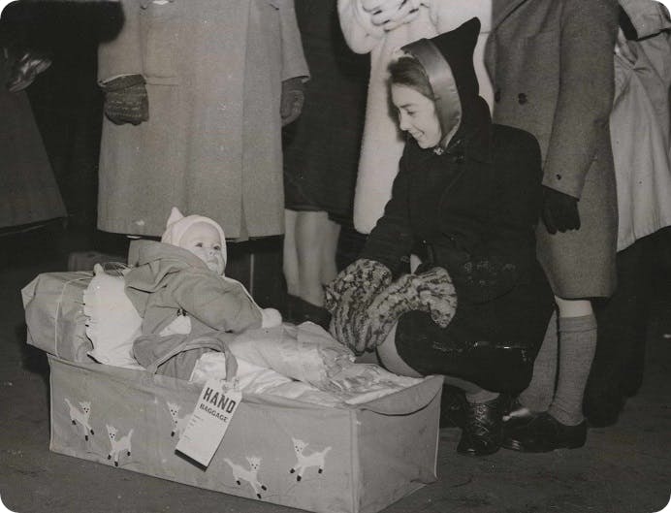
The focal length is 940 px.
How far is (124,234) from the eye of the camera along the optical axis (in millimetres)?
3715

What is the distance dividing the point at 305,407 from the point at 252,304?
0.64 meters

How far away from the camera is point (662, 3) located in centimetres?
315

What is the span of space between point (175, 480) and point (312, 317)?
4.25ft

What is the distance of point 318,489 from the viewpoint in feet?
8.30

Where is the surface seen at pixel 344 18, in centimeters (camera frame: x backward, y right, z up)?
(-347, 3, 88)

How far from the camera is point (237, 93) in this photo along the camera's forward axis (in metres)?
3.44

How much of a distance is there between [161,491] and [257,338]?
52 centimetres

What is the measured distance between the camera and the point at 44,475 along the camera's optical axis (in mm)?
2887

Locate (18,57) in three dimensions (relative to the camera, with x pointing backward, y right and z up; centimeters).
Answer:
(-373, -126, 79)

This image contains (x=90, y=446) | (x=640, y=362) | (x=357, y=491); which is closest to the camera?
(x=357, y=491)

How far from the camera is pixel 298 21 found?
3740mm

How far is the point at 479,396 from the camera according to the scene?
3037 mm

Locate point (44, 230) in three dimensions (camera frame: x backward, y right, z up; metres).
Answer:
(-7.14, -2.22, 0.20)

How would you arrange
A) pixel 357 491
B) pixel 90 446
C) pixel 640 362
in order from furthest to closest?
pixel 640 362 > pixel 90 446 > pixel 357 491

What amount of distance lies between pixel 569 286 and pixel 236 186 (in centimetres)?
127

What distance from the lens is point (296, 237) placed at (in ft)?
13.3

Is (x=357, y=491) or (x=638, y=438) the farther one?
(x=638, y=438)

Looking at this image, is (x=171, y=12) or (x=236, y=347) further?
(x=171, y=12)

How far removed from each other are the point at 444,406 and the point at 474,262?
0.76 metres

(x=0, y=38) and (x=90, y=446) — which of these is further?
(x=0, y=38)

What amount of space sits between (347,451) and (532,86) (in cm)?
136

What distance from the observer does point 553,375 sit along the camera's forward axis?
10.8 ft
